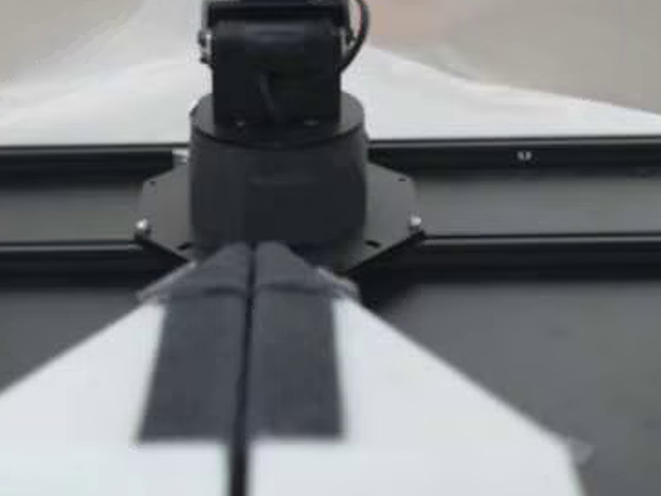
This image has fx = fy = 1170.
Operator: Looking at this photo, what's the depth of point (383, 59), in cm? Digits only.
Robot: 111
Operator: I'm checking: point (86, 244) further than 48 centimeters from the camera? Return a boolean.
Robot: True
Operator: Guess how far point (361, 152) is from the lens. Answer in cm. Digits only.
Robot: 79
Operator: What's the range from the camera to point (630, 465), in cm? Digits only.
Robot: 63
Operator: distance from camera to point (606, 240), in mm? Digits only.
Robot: 836
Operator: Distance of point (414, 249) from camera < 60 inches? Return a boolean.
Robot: True
